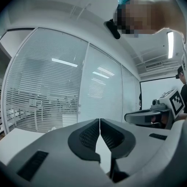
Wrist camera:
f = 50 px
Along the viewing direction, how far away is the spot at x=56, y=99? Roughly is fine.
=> Around 593 millimetres.
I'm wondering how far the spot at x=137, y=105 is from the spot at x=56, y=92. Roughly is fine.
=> Around 2835 millimetres.
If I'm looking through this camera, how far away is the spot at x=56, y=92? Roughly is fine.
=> Around 596 millimetres.
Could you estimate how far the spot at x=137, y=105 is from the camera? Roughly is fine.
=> Around 1986 millimetres.
